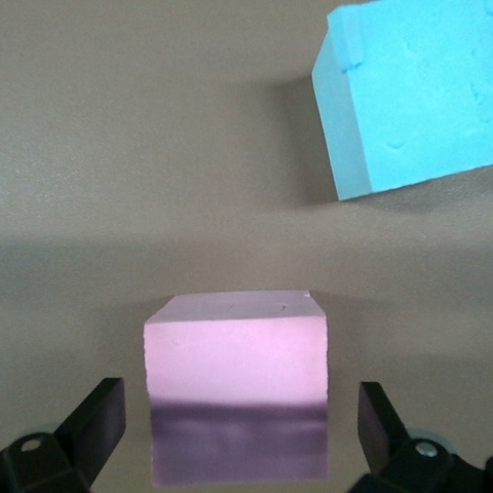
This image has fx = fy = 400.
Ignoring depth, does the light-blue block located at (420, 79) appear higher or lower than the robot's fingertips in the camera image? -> higher
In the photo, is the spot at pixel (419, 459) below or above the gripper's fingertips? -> below
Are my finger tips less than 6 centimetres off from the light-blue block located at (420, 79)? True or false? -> false
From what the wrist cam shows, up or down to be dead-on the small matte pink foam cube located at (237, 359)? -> up
